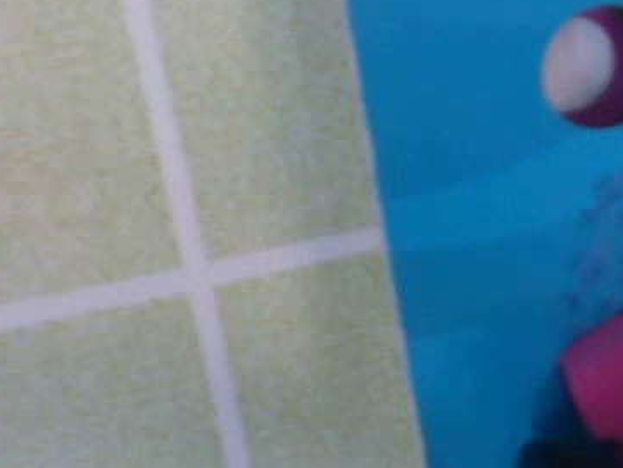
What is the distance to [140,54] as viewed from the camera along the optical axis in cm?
11.8

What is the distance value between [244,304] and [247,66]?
1.07 inches

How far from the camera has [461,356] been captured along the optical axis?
11.5cm

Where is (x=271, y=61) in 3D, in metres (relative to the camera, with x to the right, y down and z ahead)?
(-0.004, -0.019, 0.119)

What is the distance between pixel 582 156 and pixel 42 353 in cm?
6.5

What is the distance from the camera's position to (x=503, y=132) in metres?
0.11

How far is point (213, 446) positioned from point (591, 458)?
0.04 metres

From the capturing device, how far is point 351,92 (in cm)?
12.0

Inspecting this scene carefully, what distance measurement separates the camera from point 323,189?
0.397 ft

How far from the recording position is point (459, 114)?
11.2cm

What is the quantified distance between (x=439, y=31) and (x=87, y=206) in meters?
0.04

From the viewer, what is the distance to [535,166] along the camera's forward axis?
4.45 inches

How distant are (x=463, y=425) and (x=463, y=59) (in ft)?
0.13

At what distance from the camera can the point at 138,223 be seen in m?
0.12

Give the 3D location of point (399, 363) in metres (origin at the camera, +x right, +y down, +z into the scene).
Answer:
(0.010, 0.015, 0.124)

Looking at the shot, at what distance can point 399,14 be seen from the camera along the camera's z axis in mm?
111

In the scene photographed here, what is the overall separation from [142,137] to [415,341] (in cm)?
3.8

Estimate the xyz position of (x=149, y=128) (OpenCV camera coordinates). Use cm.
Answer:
(-1.8, -1.2, 12.0)
